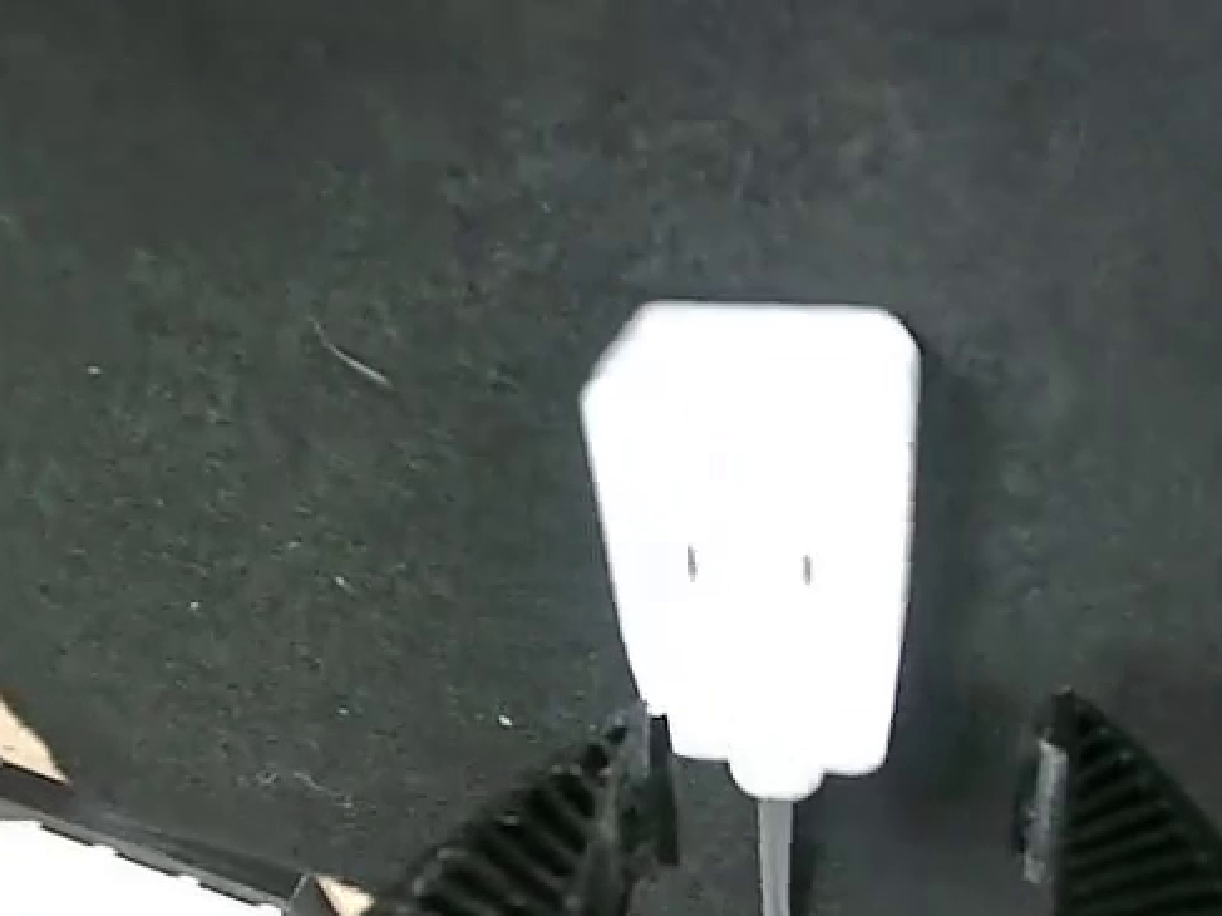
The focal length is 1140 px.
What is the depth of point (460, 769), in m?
0.17
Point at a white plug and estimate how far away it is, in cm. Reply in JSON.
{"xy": [749, 427], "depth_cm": 11.2}
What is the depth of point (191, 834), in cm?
19.9
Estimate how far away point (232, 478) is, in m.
0.15
